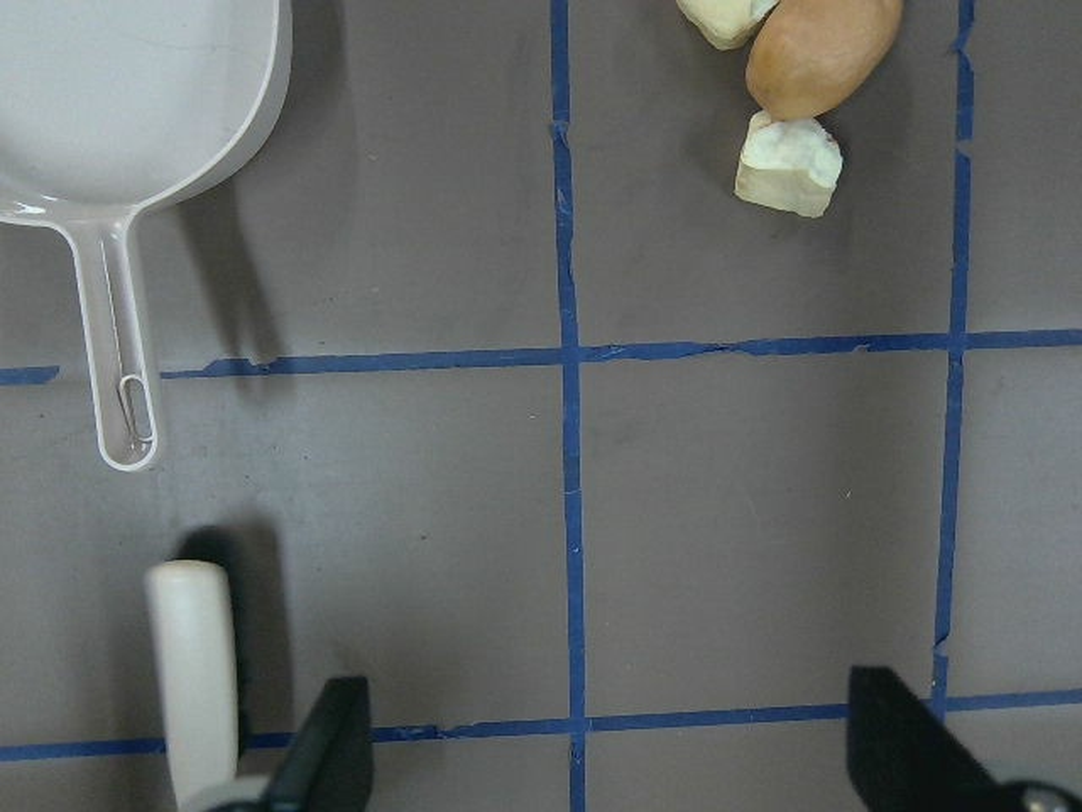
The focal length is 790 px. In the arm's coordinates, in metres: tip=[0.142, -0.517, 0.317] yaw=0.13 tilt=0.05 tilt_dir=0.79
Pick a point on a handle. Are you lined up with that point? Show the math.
Handle: at (107, 269)
Spot straight below the gripper: (545, 458)
Error right in the picture ≈ -0.220 m
Error up in the picture ≈ 0.113 m
Picture right, in the arm's axes = (cos(yaw), sin(yaw)) = (cos(0.13), sin(0.13)) = (0.992, 0.130)
Picture up, in the arm's axes = (-sin(yaw), cos(yaw)) = (-0.130, 0.992)
Move = error right × picture right + error up × picture up = -0.220 × (0.992, 0.130) + 0.113 × (-0.130, 0.992) = (-0.233, 0.083) m
New position = tip + move = (0.142, -0.517) + (-0.233, 0.083) = (-0.091, -0.434) m
Distance to move = √((-0.233)² + 0.083²) = 0.247 m
Lined up (within 0.02 m)? 0.247 ≥ 0.02, so no
